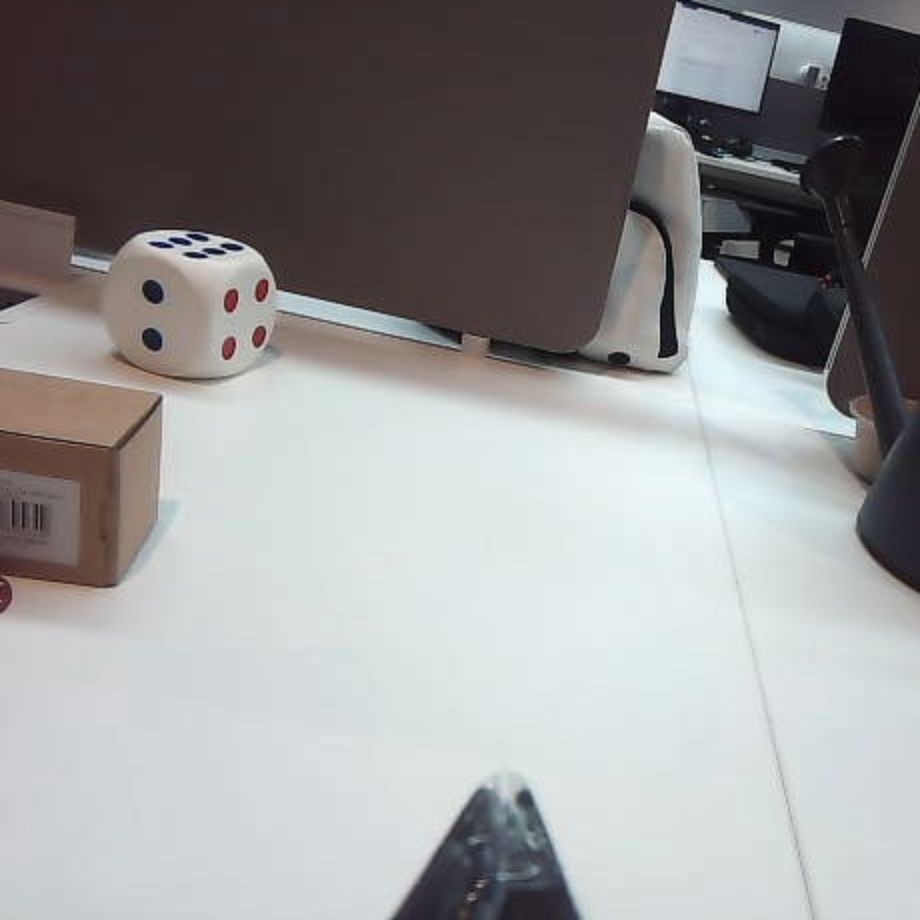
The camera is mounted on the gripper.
[request] fingers to the box at 45,459 how far
[reply] 346 mm, roughly.
